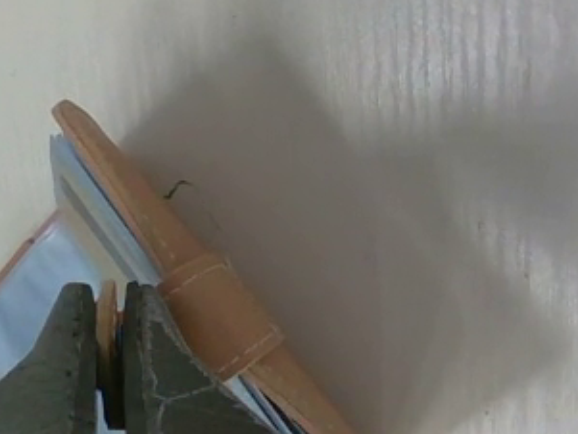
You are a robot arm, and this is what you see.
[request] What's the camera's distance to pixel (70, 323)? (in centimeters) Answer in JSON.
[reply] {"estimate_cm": 11.6}
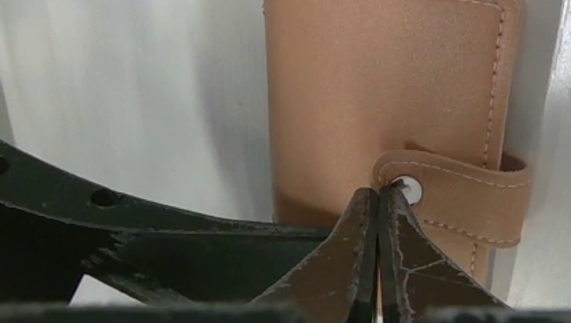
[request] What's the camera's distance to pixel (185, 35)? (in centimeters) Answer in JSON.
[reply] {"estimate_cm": 22.6}
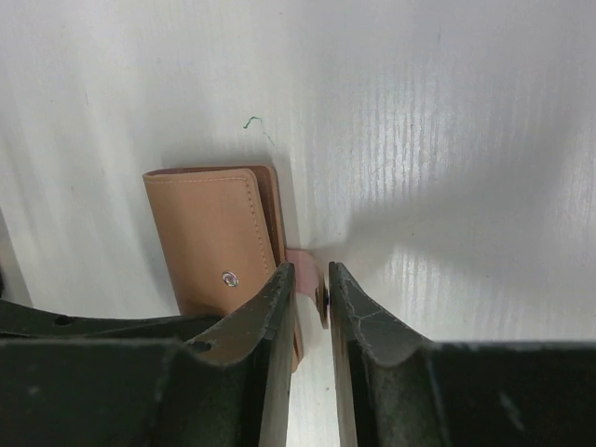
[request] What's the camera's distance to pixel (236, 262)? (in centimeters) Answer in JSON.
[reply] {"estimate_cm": 18.7}
